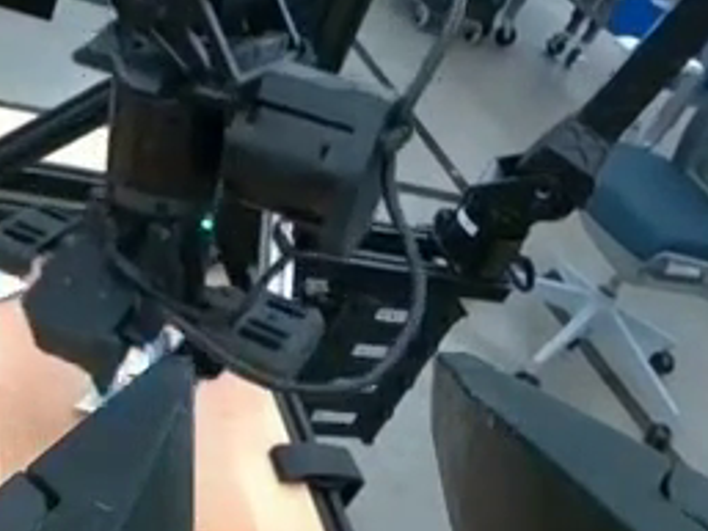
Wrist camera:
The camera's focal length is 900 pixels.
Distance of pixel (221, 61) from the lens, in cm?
Maybe 37 centimetres.
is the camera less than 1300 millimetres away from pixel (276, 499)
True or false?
true
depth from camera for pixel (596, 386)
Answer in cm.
It's 252 centimetres away.
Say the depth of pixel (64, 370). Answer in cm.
The camera is 53 centimetres from pixel (64, 370).
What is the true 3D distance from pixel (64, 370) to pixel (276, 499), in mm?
149 millimetres
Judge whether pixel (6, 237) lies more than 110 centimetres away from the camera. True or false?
false
